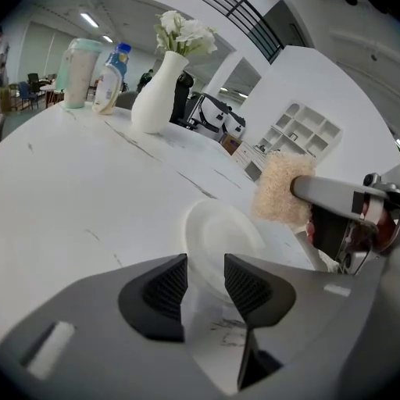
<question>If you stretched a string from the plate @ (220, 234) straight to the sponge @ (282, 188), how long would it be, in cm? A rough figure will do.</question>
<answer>It comes to 10 centimeters.</answer>
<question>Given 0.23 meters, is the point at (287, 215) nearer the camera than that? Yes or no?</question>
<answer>yes</answer>
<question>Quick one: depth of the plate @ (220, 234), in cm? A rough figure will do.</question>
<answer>Maybe 16 centimeters.</answer>
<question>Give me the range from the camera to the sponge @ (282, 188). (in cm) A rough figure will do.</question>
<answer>12 centimeters, roughly.</answer>
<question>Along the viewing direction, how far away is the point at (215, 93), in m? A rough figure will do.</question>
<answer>Roughly 2.11 meters from the viewpoint.</answer>
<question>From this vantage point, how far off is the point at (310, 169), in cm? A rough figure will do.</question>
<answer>Around 10 centimeters.</answer>
